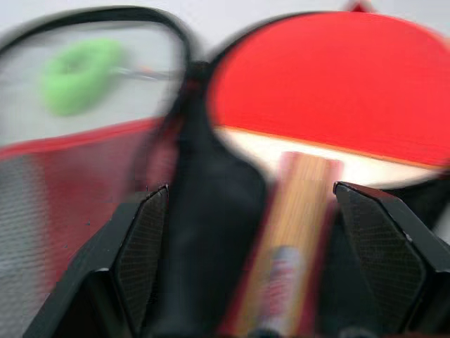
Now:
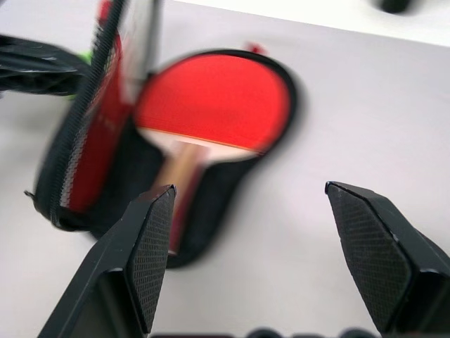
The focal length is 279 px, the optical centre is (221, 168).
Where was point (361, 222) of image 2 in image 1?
on the gripper
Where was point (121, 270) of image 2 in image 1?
on the gripper
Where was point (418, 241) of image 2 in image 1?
on the gripper
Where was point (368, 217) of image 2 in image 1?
on the gripper
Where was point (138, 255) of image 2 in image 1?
on the gripper
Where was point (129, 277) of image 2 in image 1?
on the gripper
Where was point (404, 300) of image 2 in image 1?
on the gripper
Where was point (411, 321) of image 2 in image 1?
on the gripper
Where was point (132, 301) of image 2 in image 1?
on the gripper
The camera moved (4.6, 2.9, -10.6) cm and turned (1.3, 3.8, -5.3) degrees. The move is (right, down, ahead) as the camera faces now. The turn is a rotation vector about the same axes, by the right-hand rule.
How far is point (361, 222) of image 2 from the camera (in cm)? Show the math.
Same point in image 1: it moves with the camera, so can't triangulate
Estimated depth ≈ 8.1 cm
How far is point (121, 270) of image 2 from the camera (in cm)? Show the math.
Same point in image 1: it moves with the camera, so can't triangulate
Estimated depth ≈ 6.0 cm
